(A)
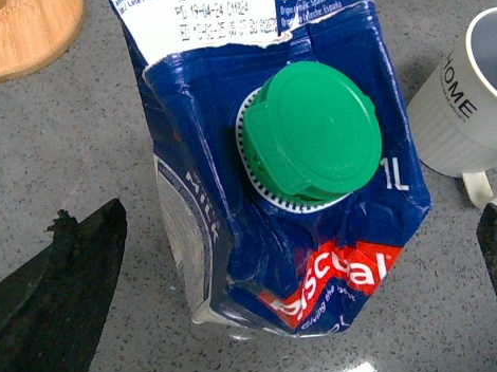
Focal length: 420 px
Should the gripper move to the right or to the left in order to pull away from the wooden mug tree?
right

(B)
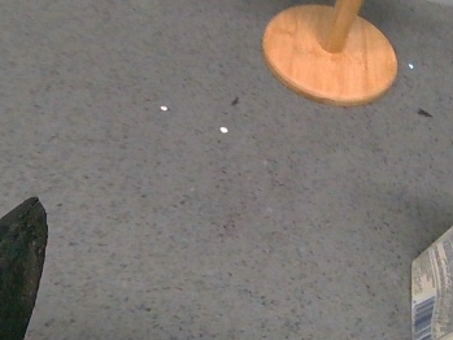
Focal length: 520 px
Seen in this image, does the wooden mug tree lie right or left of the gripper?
right

